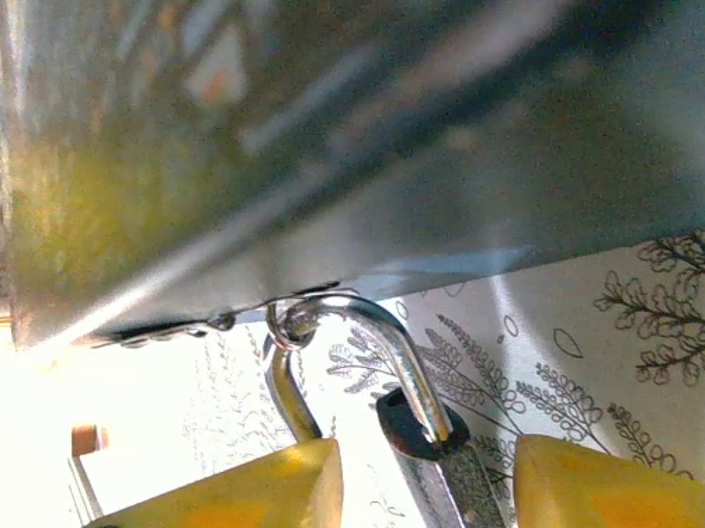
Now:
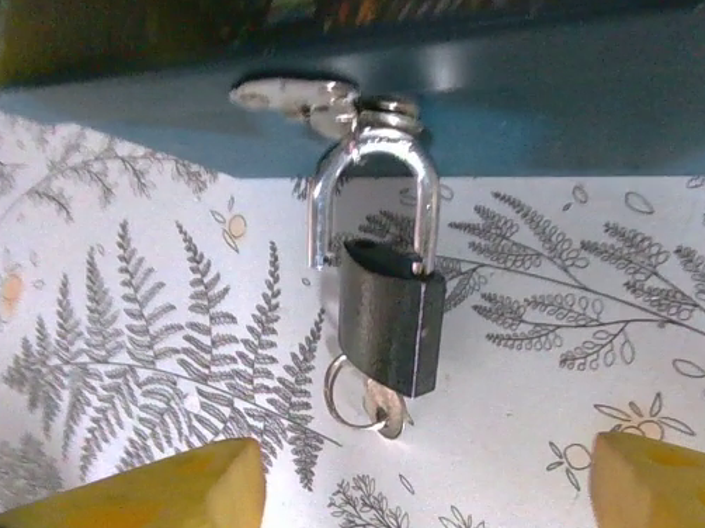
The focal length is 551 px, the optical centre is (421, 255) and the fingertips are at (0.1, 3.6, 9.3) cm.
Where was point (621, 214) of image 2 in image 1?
[550, 354]
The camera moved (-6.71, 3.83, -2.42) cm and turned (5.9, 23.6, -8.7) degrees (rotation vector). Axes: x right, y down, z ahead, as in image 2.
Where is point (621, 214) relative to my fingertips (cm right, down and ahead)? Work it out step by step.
Match in image 1: (550, 354)
Lens distortion: small
With the camera's turn undone = (550, 354) rotated by (-5.9, -23.6, 8.7) degrees = (299, 415)
Shift in x = 299 − 621 = -322 px
Pixels from centre = 299 − 421 = -122 px
Depth = (focal length × move right − pixels from centre × move ahead) ÷ shift = (551 × (-6.71) − (-122) × (-2.42)) ÷ (-322) = (-3697.21 − 295.24) ÷ (-322) = -3992.45 ÷ (-322) = 12.4 cm
Right of the camera = (x − centre x) × depth ÷ focal length = (621 − 421) × 12.4 ÷ 551 = 4.5 cm
Down from the camera = (y − centre y) × depth ÷ focal length = (214 − 255) × 12.4 ÷ 551 = -0.9 cm
Offset = (right, down, depth) − fingertips = (4.5, -0.9, 12.4) − (0.1, 3.6, 9.3) = (4.4, -4.5, 3.1) cm
Between the fingers? no
